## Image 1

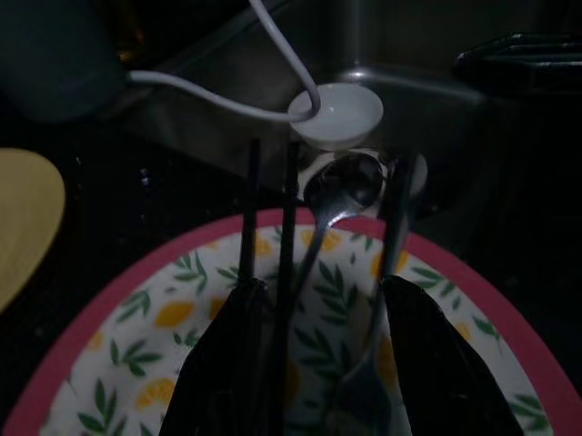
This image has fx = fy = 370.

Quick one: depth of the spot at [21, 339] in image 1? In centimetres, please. The spot at [21, 339] in image 1 has a depth from the camera of 19.6 cm.
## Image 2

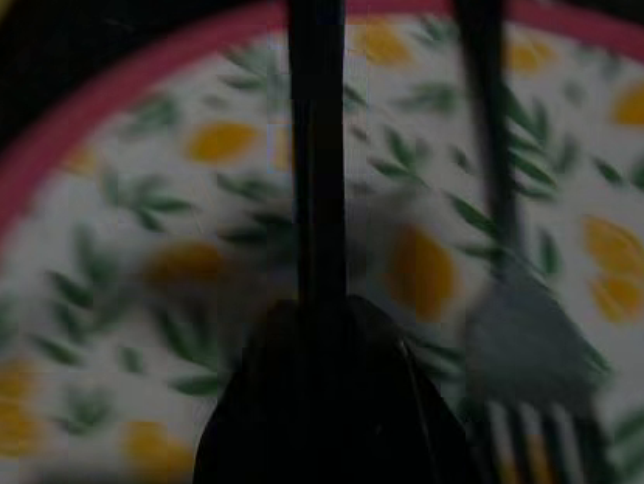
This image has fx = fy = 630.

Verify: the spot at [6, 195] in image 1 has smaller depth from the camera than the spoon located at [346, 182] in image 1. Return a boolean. false
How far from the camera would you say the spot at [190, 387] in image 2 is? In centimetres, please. From the look of it, the spot at [190, 387] in image 2 is 13.2 cm from the camera.
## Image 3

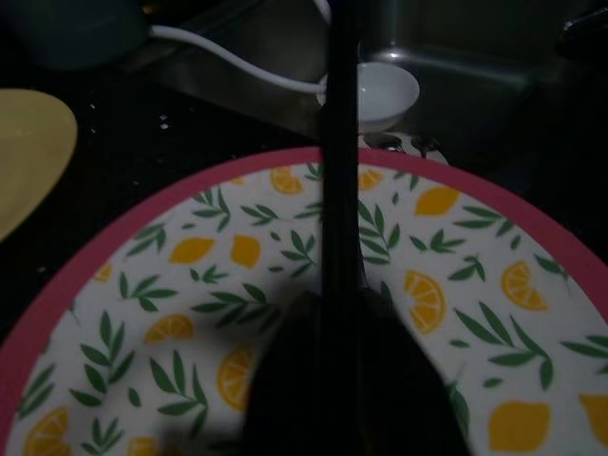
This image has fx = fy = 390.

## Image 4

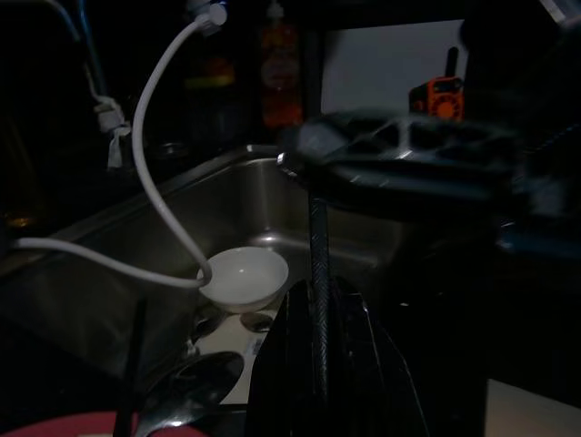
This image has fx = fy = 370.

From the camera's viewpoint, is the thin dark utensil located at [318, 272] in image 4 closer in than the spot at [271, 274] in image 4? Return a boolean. true
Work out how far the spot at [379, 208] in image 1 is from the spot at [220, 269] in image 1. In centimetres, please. Going straight from the spot at [379, 208] in image 1 to the spot at [220, 269] in image 1 covers 9.2 cm.
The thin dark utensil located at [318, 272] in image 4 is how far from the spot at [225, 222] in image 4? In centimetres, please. The estimated distance from the thin dark utensil located at [318, 272] in image 4 to the spot at [225, 222] in image 4 is 55.8 cm.
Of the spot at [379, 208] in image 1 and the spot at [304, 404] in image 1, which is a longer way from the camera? Given the spot at [379, 208] in image 1 and the spot at [304, 404] in image 1, the farther one from the lens is the spot at [379, 208] in image 1.
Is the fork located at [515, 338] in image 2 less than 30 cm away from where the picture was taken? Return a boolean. true
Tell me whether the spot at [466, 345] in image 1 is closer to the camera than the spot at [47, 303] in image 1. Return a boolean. true
